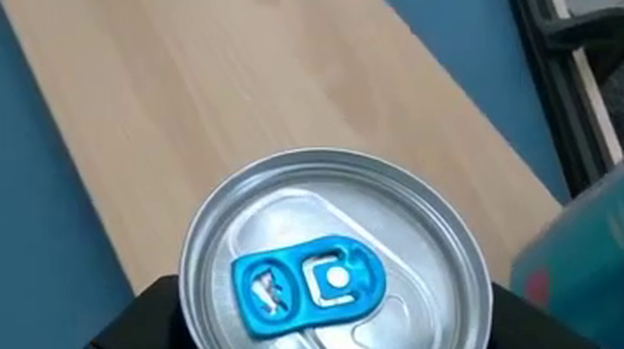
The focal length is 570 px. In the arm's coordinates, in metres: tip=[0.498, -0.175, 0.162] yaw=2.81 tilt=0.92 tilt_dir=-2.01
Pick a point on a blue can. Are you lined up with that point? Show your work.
Blue can: at (334, 322)
Where the gripper would land if lowered straight down: (332, 304)
Gap right in the image ~ -0.002 m
Gap up in the image ~ -0.008 m
Image right, in the arm's axes = (cos(yaw), sin(yaw)) = (cos(2.81), sin(2.81)) = (-0.946, 0.326)
Image up, in the arm's axes = (-sin(yaw), cos(yaw)) = (-0.326, -0.946)
Move = gap right * image right + gap up * image up = -0.002 * (-0.946, 0.326) + (-0.008) * (-0.326, -0.946) = (0.005, 0.007) m
New position = tip + move = (0.498, -0.175) + (0.005, 0.007) = (0.503, -0.168) m
Length of the move = sqrt(0.005**2 + 0.007**2) = 0.009 m
Lined up (within 0.02 m)? 0.009 < 0.02, so yes
